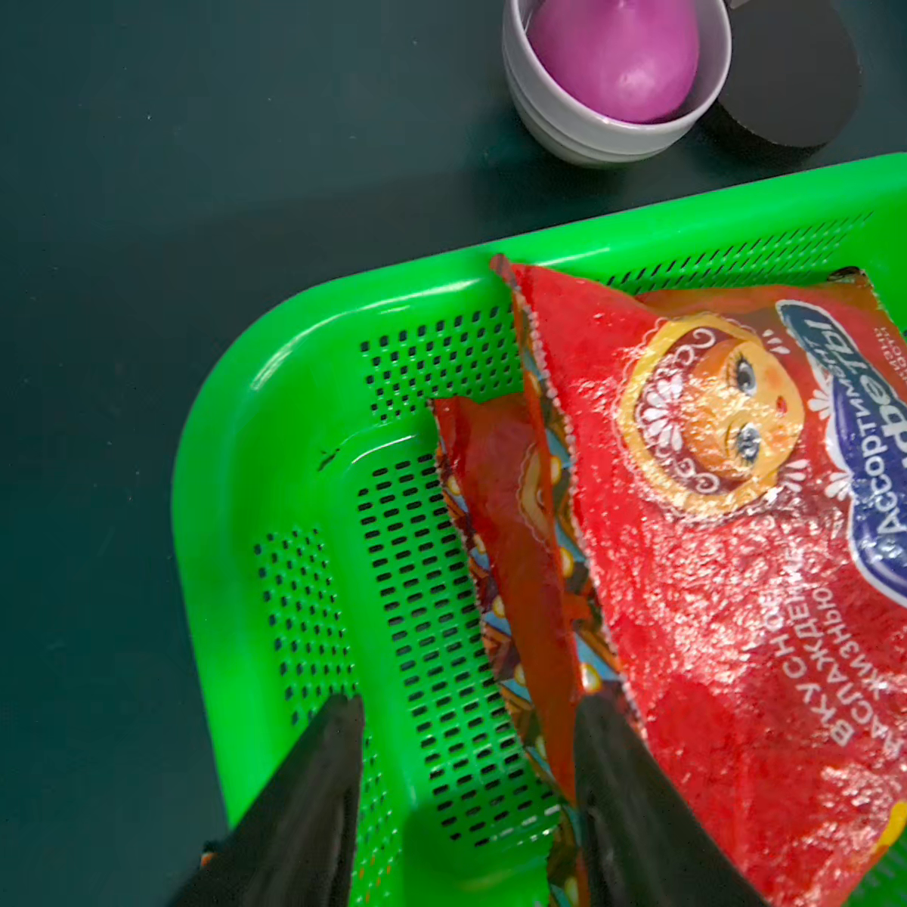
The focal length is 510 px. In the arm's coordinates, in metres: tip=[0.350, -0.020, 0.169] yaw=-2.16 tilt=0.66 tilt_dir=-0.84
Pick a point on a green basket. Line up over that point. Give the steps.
Green basket: at (323, 574)
Going straight down, the gripper lands at: (413, 614)
Error right in the image ~ -0.038 m
Error up in the image ~ 0.018 m
Image right, in the arm's axes = (cos(yaw), sin(yaw)) = (cos(-2.16), sin(-2.16)) = (-0.556, -0.831)
Image up, in the arm's axes = (-sin(yaw), cos(yaw)) = (0.831, -0.556)
Move = error right * image right + error up * image up = -0.038 * (-0.556, -0.831) + 0.018 * (0.831, -0.556) = (0.036, 0.022) m
Target = tip + move = (0.350, -0.020) + (0.036, 0.022) = (0.386, 0.002) m
Length of the move = sqrt(0.036**2 + 0.022**2) = 0.042 m
Already lined up (within 0.02 m)? 0.042 >= 0.02, so no
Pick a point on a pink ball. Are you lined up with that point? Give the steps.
Pink ball: at (616, 48)
Going straight down, the gripper lands at: (413, 614)
Error right in the image ~ 0.084 m
Error up in the image ~ 0.238 m
Image right, in the arm's axes = (cos(yaw), sin(yaw)) = (cos(-2.16), sin(-2.16)) = (-0.556, -0.831)
Image up, in the arm's axes = (-sin(yaw), cos(yaw)) = (0.831, -0.556)
Move = error right * image right + error up * image up = 0.084 * (-0.556, -0.831) + 0.238 * (0.831, -0.556) = (0.151, -0.202) m
Target = tip + move = (0.350, -0.020) + (0.151, -0.202) = (0.501, -0.222) m
Length of the move = sqrt(0.151**2 + (-0.202)**2) = 0.252 m
Lined up (within 0.02 m)? 0.252 >= 0.02, so no
